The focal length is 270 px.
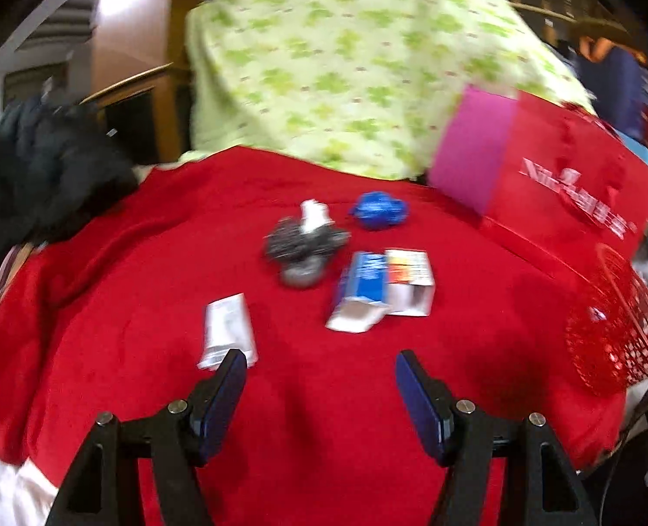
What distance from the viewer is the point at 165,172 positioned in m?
0.605

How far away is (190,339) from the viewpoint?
26.2 cm

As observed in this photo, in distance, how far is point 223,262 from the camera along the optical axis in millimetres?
386

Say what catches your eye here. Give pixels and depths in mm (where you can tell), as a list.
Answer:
- blue-and-white carton (363, 287): 265 mm
- green patterned sheet (354, 73): 830 mm
- red basket (615, 326)
- white packet (229, 328): 240 mm
- red bag (559, 190)
- blue crumpled wrapper (377, 211): 442 mm

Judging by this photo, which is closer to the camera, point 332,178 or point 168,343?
point 168,343

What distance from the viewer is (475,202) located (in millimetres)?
579

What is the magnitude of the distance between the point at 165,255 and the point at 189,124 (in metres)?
0.793

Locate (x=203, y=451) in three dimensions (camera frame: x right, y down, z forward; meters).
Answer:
(-0.035, 0.053, 0.056)

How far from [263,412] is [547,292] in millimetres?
493

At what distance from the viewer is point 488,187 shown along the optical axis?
0.524 meters

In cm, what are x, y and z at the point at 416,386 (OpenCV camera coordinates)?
(3.4, 4.4, 8.6)

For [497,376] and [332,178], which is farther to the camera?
[332,178]

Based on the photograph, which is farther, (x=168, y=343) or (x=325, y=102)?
(x=325, y=102)

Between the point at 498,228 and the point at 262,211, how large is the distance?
49.2 cm

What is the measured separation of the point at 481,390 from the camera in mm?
217

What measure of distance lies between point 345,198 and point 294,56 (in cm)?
67.8

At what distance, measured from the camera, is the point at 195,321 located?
11.20 inches

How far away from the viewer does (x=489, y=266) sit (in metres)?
0.400
